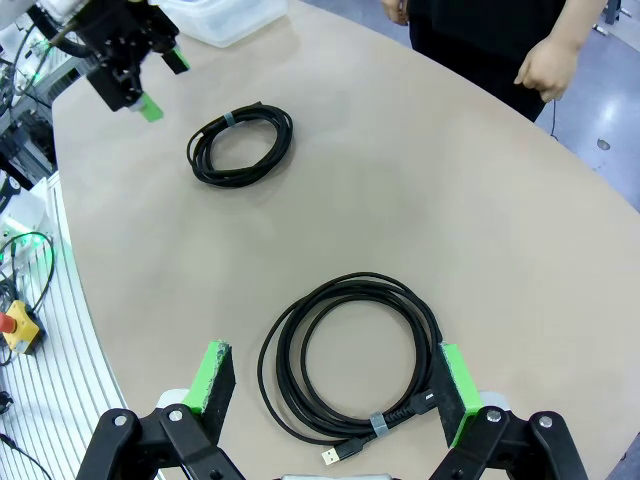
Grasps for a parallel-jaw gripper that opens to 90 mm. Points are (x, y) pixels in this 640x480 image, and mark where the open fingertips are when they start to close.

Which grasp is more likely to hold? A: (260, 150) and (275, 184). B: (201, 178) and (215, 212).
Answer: A

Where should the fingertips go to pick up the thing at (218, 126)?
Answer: [[253, 132], [254, 102]]

